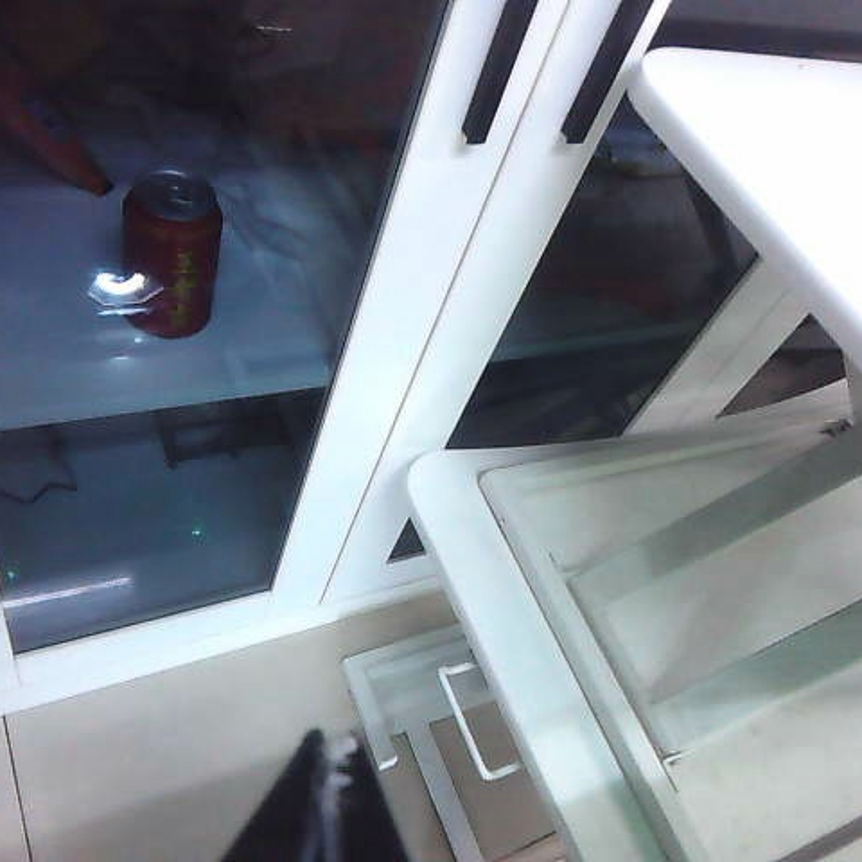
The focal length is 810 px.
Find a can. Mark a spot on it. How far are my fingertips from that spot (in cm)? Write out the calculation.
Where the fingertips would meet: at (328, 760), depth ≈ 9.5 cm
Can: at (173, 254), depth ≈ 56.5 cm
Forward = object depth − fingertip depth = 56.5 − 9.5 = 47.0 cm
Right of the fingertips ≈ -15.3 cm
Down from the fingertips ≈ -16.2 cm
Total distance = √(forward² + right² + down²) = √(47.0² + (-15.3)² + (-16.2)²) = 52.0 cm
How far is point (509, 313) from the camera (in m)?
0.644
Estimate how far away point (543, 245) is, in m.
0.588
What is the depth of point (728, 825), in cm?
58.3
